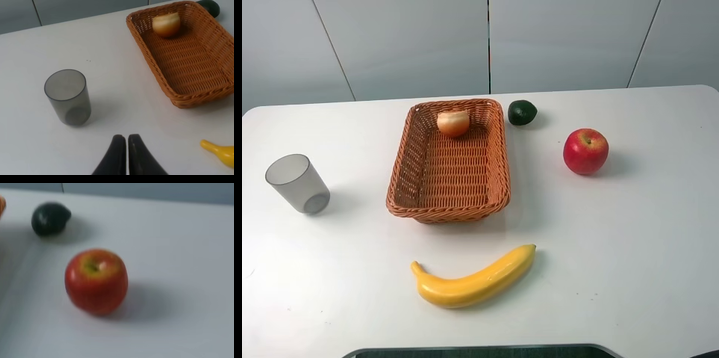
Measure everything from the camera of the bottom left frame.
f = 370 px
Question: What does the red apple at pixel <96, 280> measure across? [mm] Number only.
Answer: 75

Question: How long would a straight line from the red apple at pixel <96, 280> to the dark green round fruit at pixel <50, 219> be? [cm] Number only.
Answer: 19.9

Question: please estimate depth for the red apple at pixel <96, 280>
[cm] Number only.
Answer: 44.6

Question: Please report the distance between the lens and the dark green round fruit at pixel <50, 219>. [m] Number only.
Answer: 0.590

